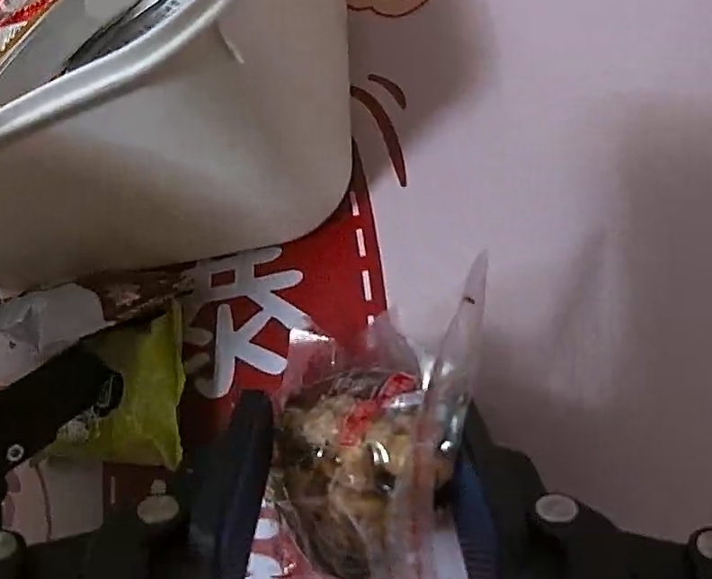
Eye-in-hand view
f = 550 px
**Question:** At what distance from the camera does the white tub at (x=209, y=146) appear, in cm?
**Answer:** 10.6cm

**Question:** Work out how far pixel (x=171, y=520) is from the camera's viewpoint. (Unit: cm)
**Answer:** 7.7cm

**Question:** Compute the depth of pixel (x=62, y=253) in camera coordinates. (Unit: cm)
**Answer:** 15.0cm

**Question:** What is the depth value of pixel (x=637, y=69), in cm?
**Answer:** 14.3cm

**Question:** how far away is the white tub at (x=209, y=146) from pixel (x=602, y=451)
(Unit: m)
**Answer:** 0.109m

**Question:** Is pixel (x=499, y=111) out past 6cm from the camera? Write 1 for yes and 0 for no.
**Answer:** 1

